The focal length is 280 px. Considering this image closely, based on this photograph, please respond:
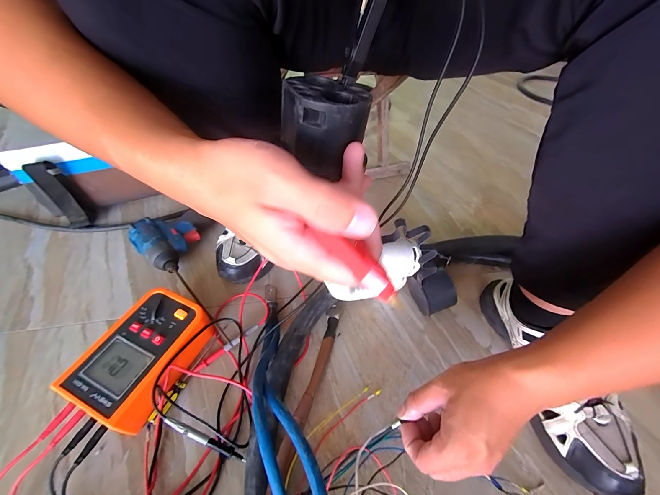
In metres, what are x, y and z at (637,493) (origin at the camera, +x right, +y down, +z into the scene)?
(0.321, 0.258, 0.295)

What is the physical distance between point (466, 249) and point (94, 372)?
594mm

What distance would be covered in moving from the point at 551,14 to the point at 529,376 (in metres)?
0.268

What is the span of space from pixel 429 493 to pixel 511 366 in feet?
0.663

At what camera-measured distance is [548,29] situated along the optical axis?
20.6 cm

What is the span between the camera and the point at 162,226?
520 millimetres

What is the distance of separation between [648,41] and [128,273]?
66.9 centimetres

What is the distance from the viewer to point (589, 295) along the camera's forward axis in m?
0.287

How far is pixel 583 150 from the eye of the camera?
8.67 inches

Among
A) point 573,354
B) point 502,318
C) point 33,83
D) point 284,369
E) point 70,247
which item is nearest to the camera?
point 33,83

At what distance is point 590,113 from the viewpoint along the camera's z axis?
205 millimetres

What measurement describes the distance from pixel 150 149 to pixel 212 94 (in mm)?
142

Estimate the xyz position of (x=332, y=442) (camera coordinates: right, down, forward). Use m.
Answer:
(0.003, 0.244, 0.353)

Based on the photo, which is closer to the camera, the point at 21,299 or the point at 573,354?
the point at 573,354

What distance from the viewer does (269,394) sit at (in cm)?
30.2

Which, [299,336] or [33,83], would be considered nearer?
[33,83]

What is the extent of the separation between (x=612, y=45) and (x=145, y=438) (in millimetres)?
564

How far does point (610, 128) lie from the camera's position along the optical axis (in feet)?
0.662

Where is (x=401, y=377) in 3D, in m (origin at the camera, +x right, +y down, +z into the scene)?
(0.103, 0.186, 0.403)

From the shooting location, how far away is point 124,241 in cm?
55.6

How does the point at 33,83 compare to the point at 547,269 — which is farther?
the point at 547,269

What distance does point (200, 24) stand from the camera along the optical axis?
197mm

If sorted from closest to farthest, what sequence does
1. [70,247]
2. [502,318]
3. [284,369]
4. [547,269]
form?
[547,269], [284,369], [502,318], [70,247]
